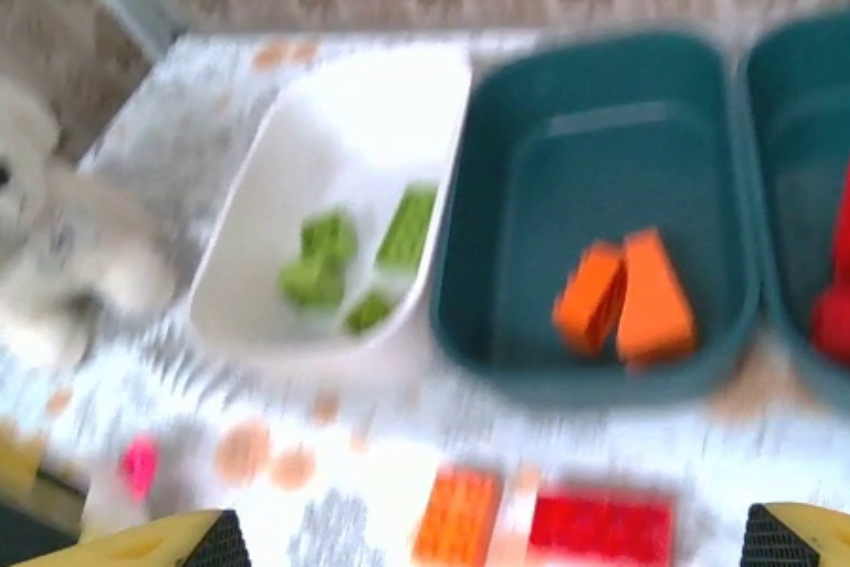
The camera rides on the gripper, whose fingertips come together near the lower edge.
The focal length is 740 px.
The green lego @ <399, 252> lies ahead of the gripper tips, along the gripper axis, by 37.2 centimetres.
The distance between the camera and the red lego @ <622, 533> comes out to 33.4 centimetres.
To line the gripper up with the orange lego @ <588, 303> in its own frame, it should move 5.5 centimetres to the right and 11.6 centimetres down.
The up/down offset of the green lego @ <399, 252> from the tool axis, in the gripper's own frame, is 12.9 centimetres down.
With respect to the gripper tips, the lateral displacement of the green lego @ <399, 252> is 5.6 centimetres to the left.
